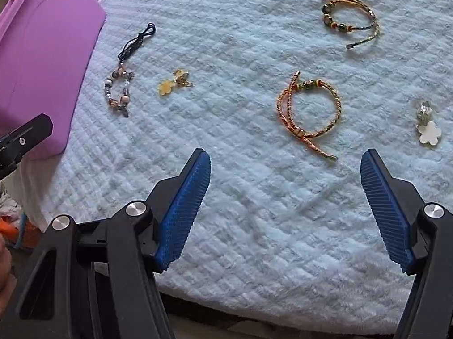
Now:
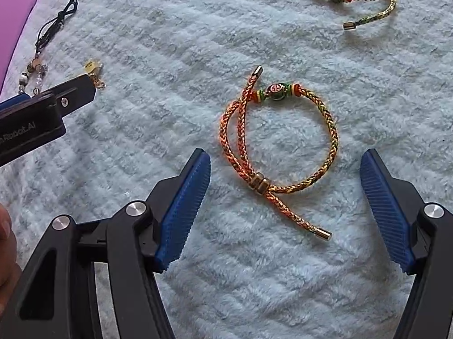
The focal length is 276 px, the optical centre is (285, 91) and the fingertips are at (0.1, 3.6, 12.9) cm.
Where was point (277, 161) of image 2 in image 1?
[308, 120]
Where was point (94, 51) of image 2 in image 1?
[178, 62]
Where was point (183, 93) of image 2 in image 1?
[252, 87]
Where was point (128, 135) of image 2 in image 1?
[214, 113]
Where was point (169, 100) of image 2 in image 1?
[243, 91]
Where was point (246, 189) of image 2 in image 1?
[291, 136]
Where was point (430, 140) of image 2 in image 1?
[395, 108]
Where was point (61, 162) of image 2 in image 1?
[156, 136]
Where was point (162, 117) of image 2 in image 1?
[239, 101]
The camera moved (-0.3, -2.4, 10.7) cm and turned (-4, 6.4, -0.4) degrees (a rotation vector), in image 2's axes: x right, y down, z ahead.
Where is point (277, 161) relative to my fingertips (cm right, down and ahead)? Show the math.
Same point in image 1: (308, 120)
Lens distortion: small
Without the rotation = (308, 120) rotated by (4, -6.4, 0.4) degrees = (277, 101)
Shift in y = 101 - 161 = -60 px
Pixels from centre = 101 - 91 = 10 px
Depth = (focal length · move down - pixels from centre · move ahead) / shift = (276 · (-2.4) - 10 · 10.7) / (-60) = (-662.4 - 107) / (-60) = -769.4 / (-60) = 12.8 cm
Right of the camera = (x - centre x) · depth / focal length = (277 - 285) · 12.8 / 276 = -0.4 cm
Down from the camera = (y - centre y) · depth / focal length = (161 - 91) · 12.8 / 276 = 3.2 cm
From the fingertips = (right, down, depth) - fingertips = (-0.4, 3.2, 12.8) - (0.1, 3.6, 12.9) = (-0.5, -0.4, -0.1) cm
Between the fingers? yes
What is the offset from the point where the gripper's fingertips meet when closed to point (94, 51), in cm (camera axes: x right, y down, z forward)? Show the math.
Same point in image 1: (178, 62)
Lens distortion: too large to triangulate
Depth by eye ≈ 18.4 cm
Right of the camera ≈ -15.7 cm
Down from the camera ≈ -3.3 cm
From the fingertips = (right, down, depth) - fingertips = (-15.7, -3.3, 18.4) - (0.1, 3.6, 12.9) = (-15.8, -6.9, 5.5) cm
Between the fingers? no
